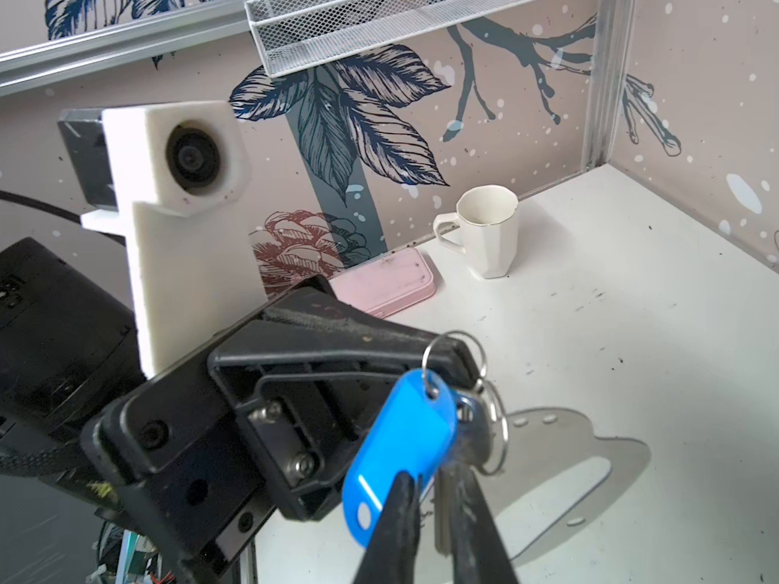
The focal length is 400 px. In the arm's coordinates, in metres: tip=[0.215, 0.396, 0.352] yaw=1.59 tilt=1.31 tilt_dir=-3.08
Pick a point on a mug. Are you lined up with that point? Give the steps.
Mug: at (485, 233)
Where the gripper would land if it went straight down: below the image
Offset right in the image ≈ 0.041 m
Offset up in the image ≈ 0.378 m
Image right, in the arm's axes = (cos(yaw), sin(yaw)) = (cos(1.59), sin(1.59)) = (-0.019, 1.000)
Image up, in the arm's axes = (-sin(yaw), cos(yaw)) = (-1.000, -0.019)
Move = offset right · image right + offset up · image up = 0.041 · (-0.019, 1.000) + 0.378 · (-1.000, -0.019) = (-0.379, 0.034) m
Goal = tip + move = (0.215, 0.396) + (-0.379, 0.034) = (-0.164, 0.430) m
Distance to move = √((-0.379)² + 0.034²) = 0.381 m
Lined up (within 0.02 m)? 0.381 ≥ 0.02, so no
